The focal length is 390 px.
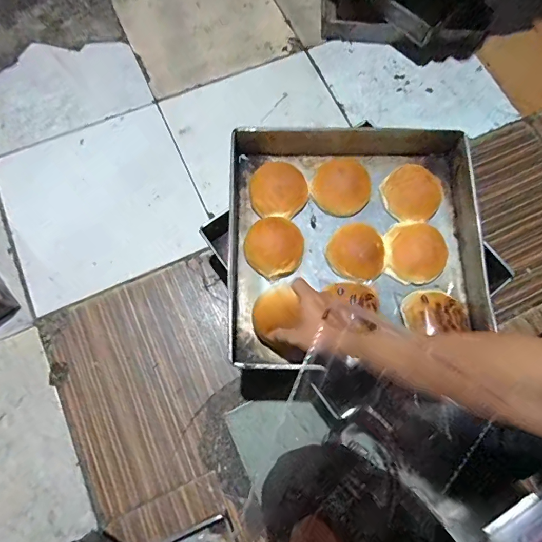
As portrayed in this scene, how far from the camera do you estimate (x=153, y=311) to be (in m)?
0.807

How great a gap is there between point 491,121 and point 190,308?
2.789ft

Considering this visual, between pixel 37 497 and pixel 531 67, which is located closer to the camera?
pixel 37 497

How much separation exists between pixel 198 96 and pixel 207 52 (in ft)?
0.486

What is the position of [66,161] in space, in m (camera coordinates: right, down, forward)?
(-0.468, -0.251, 0.904)

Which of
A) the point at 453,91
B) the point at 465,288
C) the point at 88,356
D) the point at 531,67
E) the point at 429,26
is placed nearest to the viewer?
the point at 465,288

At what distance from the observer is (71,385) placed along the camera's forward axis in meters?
0.766

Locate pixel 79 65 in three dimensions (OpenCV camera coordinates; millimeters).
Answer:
(-476, -511, 983)

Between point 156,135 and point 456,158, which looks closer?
point 456,158

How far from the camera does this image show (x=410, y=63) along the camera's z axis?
1011mm

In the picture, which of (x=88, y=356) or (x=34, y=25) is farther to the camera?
(x=34, y=25)

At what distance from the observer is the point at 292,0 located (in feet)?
3.502

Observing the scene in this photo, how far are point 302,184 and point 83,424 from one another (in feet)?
1.987

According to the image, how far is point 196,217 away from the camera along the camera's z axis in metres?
0.871

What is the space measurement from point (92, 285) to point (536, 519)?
79.2 cm

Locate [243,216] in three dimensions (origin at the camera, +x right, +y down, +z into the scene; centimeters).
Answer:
(-5.0, -10.0, 72.3)

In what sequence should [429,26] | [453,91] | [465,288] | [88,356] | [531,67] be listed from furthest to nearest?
[531,67] → [453,91] → [429,26] → [88,356] → [465,288]

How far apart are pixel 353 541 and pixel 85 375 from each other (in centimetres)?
60.2

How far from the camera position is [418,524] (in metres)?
0.377

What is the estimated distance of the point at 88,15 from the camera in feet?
3.407

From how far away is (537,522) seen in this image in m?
0.365

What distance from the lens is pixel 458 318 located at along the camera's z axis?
0.627 meters

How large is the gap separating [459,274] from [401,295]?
11.3cm
